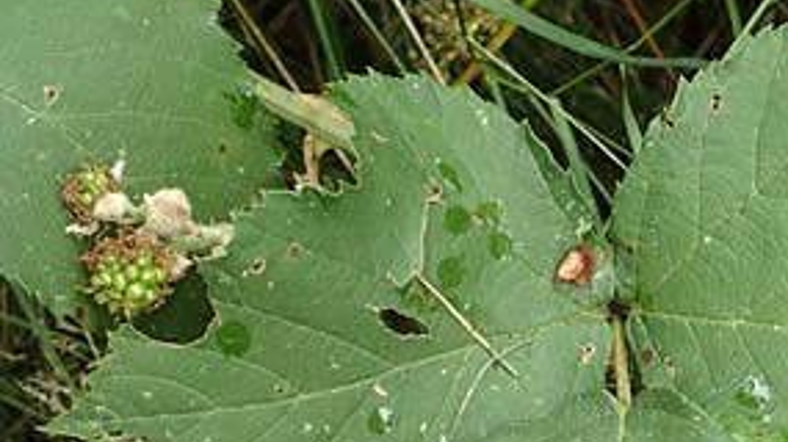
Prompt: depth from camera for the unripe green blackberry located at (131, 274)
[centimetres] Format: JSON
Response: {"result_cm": 36.0}

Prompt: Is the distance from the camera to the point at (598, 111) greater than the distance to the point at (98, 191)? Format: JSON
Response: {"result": true}

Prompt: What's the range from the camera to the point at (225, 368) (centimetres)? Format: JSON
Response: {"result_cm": 35.0}

